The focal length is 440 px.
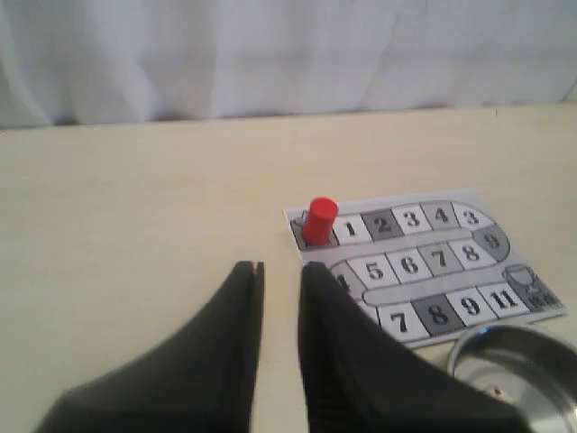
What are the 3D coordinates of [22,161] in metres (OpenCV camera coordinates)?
(-0.331, -0.043, 0.563)

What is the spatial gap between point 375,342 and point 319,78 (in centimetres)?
65.5

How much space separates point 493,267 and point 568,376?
5.71 inches

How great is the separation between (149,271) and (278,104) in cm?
35.2

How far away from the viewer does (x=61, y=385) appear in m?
0.38

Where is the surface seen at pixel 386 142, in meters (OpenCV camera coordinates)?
(0.160, -0.085, 0.713)

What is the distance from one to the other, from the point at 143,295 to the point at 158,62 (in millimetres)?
315

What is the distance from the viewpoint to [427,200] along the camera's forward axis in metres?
0.63

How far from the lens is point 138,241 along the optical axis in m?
0.50

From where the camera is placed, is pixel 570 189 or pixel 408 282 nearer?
pixel 408 282

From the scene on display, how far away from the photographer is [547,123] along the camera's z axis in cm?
83.5

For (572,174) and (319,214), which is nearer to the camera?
(319,214)

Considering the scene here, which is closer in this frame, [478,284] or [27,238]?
[27,238]

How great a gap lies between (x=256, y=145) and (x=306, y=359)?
56.7 centimetres

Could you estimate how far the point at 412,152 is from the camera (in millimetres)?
705

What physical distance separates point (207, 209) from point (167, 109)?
19.4 centimetres

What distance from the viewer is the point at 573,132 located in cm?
82.5

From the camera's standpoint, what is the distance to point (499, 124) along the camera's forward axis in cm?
80.4

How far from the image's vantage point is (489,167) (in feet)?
2.32

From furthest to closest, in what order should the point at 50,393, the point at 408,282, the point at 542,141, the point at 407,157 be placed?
1. the point at 542,141
2. the point at 407,157
3. the point at 408,282
4. the point at 50,393

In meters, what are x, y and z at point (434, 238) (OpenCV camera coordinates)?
(0.192, 0.055, 0.580)

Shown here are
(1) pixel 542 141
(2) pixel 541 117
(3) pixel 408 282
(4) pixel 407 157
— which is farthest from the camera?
(2) pixel 541 117

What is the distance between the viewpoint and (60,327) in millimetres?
419
